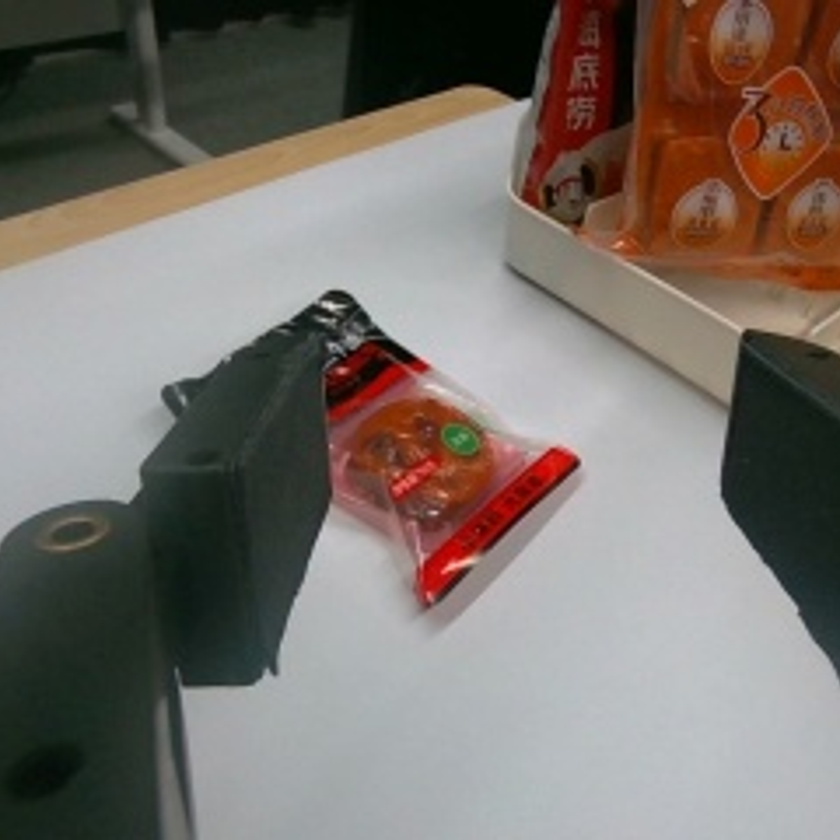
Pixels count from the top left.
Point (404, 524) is 1.6 cm above the table.
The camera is 25.3 cm above the table.
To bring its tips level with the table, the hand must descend 18.4 cm.
